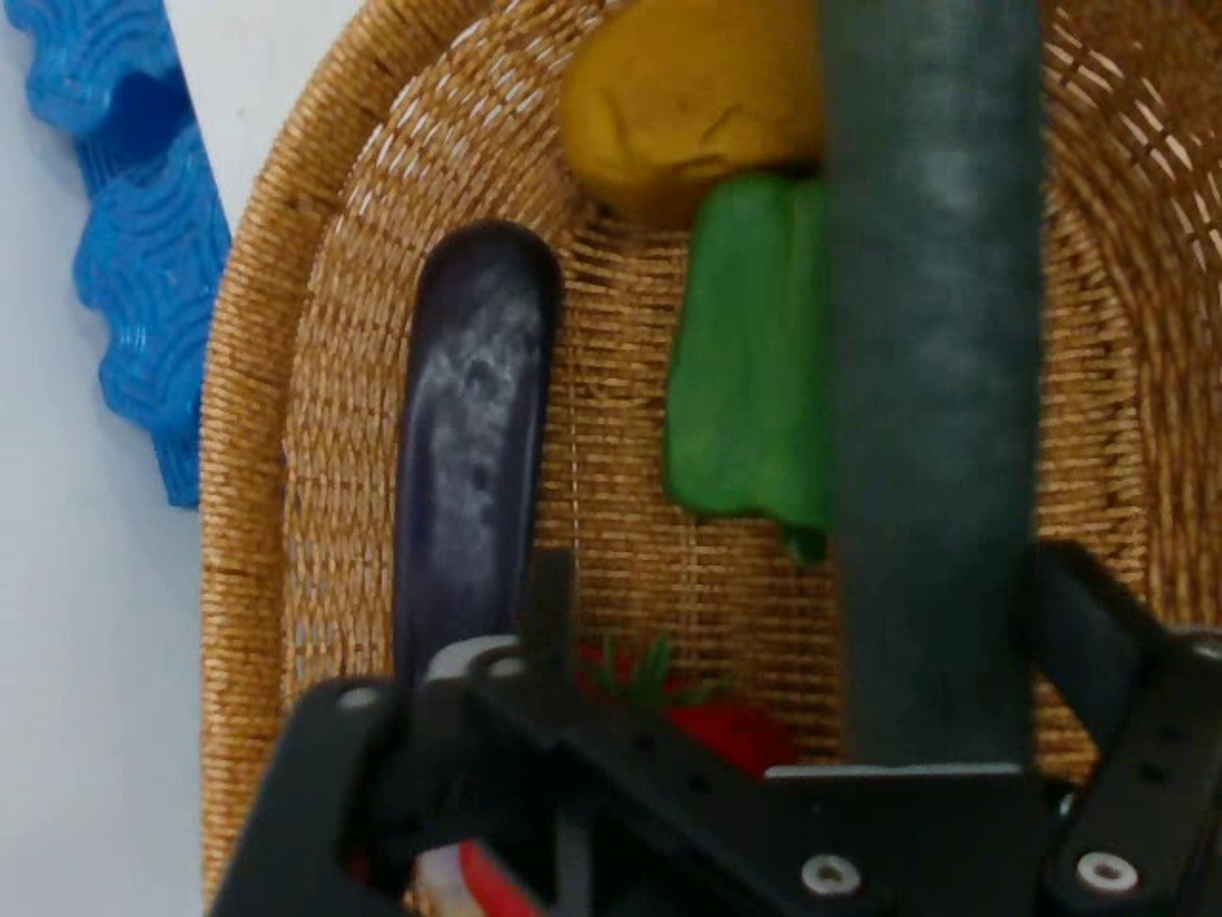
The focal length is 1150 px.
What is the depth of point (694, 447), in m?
0.243
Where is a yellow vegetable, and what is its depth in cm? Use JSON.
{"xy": [688, 98], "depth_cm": 25.0}
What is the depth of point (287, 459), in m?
0.293
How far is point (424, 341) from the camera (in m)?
0.290
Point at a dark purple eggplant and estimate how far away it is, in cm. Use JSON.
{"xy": [472, 423], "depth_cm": 28.5}
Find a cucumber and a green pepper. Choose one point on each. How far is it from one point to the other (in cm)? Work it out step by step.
Cucumber: at (930, 383), depth ≈ 17.5 cm
Green pepper: at (749, 365), depth ≈ 23.9 cm
Difference across the image ≈ 2.1 cm
Depth difference = 23.9 - 17.5 = 6.4 cm
Distance = √(difference across the image² + depth difference²) = √(2.1² + 6.4²) = 6.7 cm
